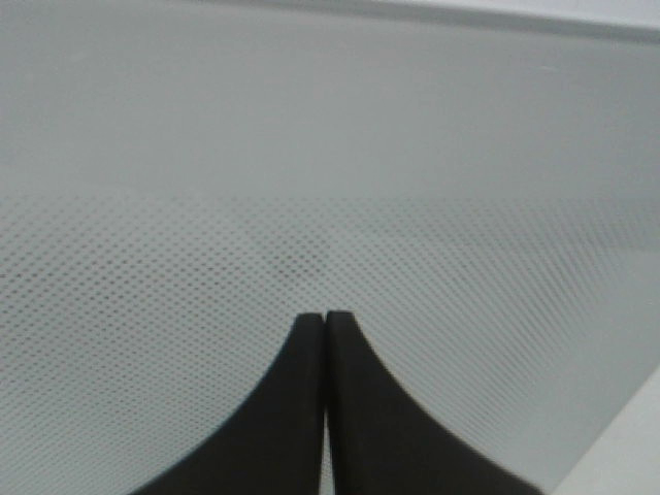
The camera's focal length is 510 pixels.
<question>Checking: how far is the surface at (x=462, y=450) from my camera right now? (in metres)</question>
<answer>0.067 m</answer>
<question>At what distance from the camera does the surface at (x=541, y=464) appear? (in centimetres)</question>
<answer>31.1 cm</answer>
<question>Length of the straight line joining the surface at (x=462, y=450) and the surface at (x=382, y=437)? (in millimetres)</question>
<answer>11 mm</answer>
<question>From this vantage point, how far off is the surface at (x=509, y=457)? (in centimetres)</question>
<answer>31.1 cm</answer>
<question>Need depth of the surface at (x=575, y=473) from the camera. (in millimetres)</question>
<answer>322 mm</answer>
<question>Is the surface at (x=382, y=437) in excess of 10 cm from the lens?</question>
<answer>no</answer>
